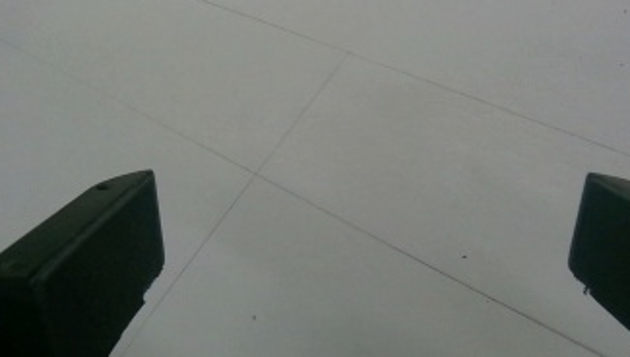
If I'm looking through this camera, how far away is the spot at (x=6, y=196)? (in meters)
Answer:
0.230 meters
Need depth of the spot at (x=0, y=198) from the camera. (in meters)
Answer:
0.230 meters
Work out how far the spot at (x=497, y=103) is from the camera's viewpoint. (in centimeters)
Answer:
21.5 centimeters
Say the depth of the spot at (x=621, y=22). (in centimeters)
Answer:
22.9 centimeters
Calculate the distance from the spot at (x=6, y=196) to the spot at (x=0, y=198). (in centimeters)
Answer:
0.3 centimeters
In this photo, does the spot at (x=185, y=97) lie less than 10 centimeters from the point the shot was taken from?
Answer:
no
